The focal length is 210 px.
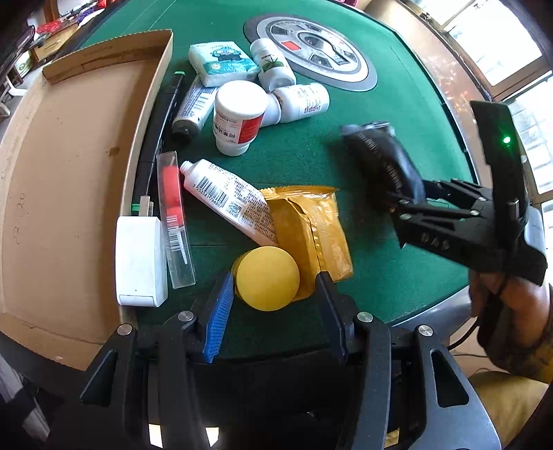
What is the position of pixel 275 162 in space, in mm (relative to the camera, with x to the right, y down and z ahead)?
(2, -52, 167)

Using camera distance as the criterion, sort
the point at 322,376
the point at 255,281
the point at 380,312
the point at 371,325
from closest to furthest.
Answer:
1. the point at 371,325
2. the point at 255,281
3. the point at 322,376
4. the point at 380,312

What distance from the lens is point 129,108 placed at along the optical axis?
139 mm

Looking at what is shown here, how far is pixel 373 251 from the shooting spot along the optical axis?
0.574ft

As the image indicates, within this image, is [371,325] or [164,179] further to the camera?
[164,179]

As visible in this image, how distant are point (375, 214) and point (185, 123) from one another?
0.18 meters

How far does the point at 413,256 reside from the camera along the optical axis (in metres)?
0.19

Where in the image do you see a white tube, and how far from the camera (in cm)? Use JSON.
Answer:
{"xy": [227, 197], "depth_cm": 13.8}

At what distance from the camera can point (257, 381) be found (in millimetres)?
126

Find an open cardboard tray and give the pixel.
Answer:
[69, 155]

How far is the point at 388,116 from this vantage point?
232 mm

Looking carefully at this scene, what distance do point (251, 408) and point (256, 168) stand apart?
0.19 m

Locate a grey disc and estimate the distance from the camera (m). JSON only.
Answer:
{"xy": [311, 48], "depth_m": 0.228}

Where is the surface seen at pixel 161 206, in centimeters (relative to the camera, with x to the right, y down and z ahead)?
(-7.3, -1.4, 12.5)

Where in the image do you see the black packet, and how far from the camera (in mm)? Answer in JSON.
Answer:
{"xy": [380, 155], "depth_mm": 165}

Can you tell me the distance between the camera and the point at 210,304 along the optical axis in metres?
0.09

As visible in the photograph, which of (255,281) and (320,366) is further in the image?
(320,366)

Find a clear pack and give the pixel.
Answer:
(171, 193)

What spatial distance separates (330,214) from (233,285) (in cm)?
7.6

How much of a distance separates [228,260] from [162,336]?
8.2 centimetres

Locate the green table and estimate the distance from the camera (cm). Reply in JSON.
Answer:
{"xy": [380, 262], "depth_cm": 17.5}

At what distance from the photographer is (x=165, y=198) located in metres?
0.13

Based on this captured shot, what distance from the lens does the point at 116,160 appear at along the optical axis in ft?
0.43
